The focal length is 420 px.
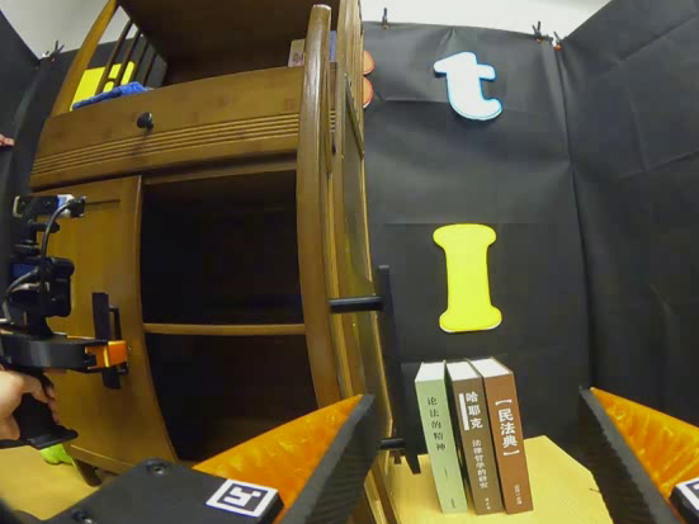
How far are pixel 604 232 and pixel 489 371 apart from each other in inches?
27.39

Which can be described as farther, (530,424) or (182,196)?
(530,424)

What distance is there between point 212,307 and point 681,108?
1166 millimetres

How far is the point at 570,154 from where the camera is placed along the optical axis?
108.4 centimetres

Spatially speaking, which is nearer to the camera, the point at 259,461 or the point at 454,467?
the point at 259,461

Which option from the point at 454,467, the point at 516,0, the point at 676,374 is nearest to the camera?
the point at 454,467

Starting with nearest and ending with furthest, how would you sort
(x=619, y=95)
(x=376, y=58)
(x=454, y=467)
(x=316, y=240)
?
(x=316, y=240), (x=454, y=467), (x=619, y=95), (x=376, y=58)

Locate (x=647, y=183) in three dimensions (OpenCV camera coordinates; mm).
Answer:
(712, -205, 768)

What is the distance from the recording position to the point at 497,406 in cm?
48.3

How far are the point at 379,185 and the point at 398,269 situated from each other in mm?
270

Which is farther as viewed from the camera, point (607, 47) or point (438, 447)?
point (607, 47)

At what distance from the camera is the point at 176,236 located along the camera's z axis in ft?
2.798

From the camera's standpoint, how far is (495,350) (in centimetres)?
103.9

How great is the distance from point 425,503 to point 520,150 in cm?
108.3

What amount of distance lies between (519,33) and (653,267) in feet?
3.568

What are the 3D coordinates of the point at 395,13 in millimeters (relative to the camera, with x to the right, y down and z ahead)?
(115, -1126, 1351)

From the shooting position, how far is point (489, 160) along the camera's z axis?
109.9 centimetres

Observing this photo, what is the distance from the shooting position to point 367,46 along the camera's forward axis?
47.91 inches

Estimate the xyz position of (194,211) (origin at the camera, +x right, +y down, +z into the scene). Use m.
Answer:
(-0.303, -0.098, 0.740)

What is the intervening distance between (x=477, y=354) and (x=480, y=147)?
2.239ft

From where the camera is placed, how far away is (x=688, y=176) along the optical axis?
63.3 cm

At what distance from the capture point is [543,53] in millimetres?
1152

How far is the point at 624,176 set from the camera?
2.777ft
